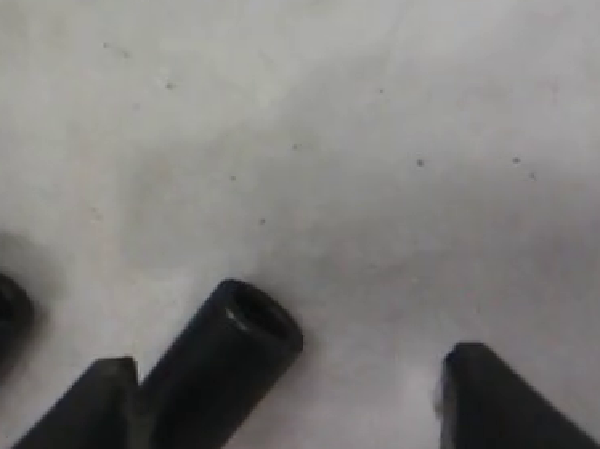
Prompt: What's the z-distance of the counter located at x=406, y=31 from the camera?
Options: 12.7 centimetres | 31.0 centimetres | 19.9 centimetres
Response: 12.7 centimetres

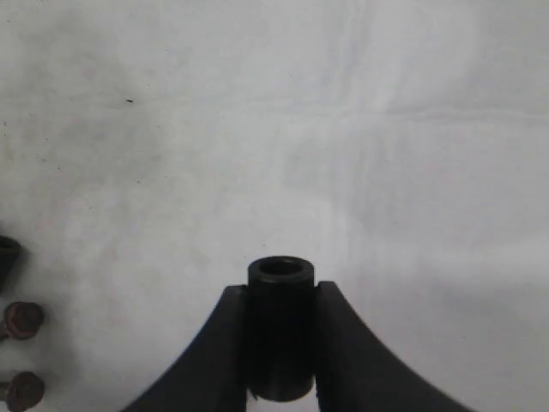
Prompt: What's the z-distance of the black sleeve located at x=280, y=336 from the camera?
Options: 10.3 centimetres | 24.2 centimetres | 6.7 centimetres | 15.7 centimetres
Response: 10.3 centimetres

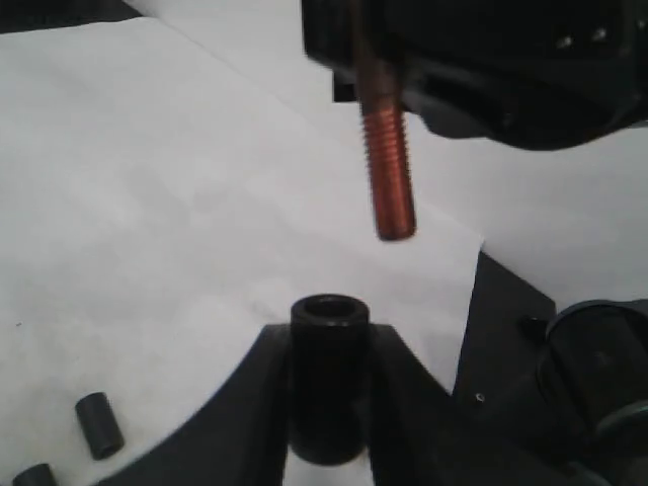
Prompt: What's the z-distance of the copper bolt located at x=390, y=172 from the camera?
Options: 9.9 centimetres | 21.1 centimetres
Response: 9.9 centimetres

